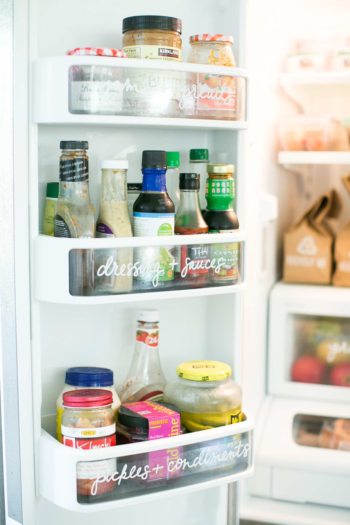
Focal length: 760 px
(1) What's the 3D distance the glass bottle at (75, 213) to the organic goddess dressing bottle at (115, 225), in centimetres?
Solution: approx 5.8 cm
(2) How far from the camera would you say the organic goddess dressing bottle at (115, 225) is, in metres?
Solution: I'd estimate 1.066 m.
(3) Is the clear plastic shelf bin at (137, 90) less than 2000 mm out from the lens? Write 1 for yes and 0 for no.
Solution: 1
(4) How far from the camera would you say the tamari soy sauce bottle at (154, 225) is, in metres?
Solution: Approximately 1.063 m.
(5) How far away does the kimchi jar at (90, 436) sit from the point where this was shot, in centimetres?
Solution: Around 104.8 cm.
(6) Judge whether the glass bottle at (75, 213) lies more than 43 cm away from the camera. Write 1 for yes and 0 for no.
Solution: 1
